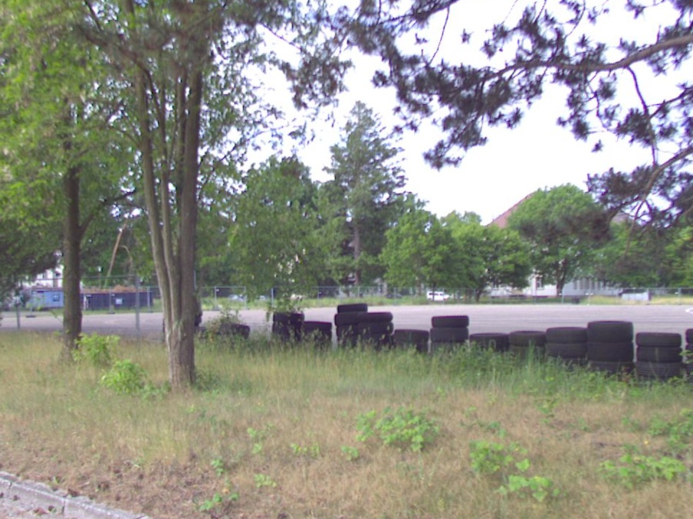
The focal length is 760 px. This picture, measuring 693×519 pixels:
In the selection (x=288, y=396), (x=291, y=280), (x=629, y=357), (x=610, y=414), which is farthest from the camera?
(x=291, y=280)

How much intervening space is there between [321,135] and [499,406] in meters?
3.88

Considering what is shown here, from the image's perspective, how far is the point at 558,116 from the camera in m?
9.23

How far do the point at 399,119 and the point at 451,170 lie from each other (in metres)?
1.00

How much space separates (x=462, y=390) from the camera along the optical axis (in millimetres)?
9807

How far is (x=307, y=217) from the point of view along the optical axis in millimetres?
13986

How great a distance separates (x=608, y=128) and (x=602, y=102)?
0.65 meters

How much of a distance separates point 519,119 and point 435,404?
405cm

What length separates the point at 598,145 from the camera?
9840 millimetres

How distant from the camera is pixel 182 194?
32.3 feet

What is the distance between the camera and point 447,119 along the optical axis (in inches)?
393

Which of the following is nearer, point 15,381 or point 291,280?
point 15,381

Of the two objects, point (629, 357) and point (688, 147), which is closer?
point (688, 147)

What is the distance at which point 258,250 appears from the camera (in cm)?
1381

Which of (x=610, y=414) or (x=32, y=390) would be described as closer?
(x=610, y=414)

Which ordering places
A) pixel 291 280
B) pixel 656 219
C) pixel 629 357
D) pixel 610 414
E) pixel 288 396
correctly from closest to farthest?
1. pixel 610 414
2. pixel 288 396
3. pixel 656 219
4. pixel 629 357
5. pixel 291 280

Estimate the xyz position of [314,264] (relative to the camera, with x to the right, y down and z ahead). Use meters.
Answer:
(-0.62, 0.10, 14.50)

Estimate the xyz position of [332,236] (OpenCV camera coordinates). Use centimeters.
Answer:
(-29, -41, 1436)

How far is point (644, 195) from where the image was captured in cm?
912

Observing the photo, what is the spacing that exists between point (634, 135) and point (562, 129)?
1.05 m

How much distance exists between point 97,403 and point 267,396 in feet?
6.37

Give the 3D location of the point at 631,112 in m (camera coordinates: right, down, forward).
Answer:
(3.22, -1.62, 9.08)

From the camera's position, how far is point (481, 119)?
994cm
